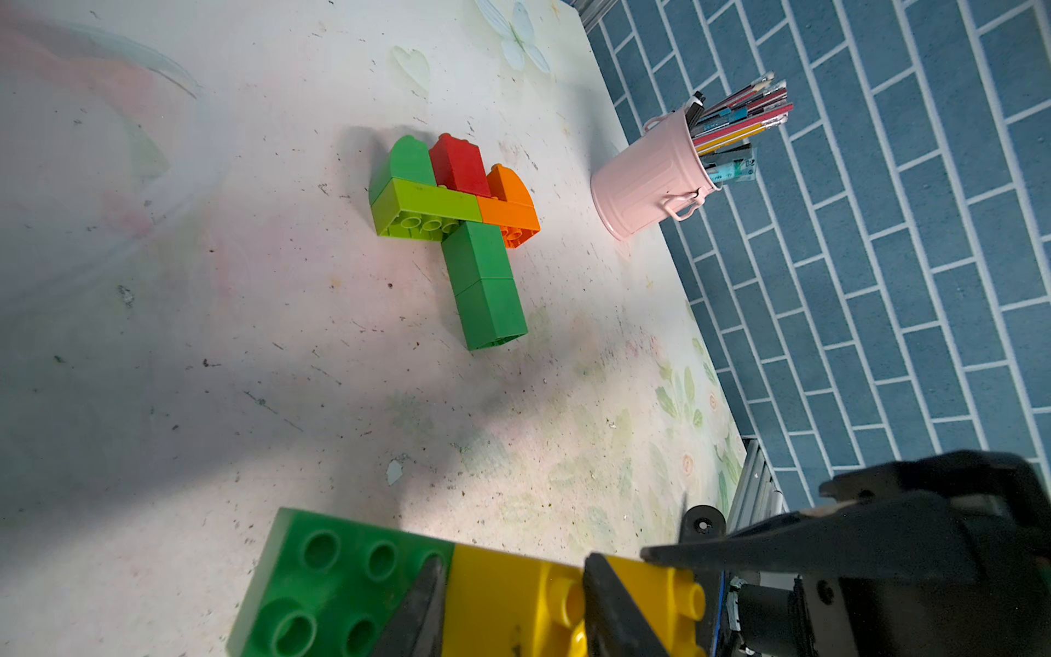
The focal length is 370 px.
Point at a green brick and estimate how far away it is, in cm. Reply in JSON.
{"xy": [406, 165], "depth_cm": 22.5}
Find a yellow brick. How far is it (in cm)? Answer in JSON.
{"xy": [512, 598], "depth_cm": 8.3}
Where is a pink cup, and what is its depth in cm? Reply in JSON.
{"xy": [654, 181], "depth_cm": 40.6}
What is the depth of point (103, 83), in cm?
16.2
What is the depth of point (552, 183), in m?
0.40
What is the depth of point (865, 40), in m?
0.45
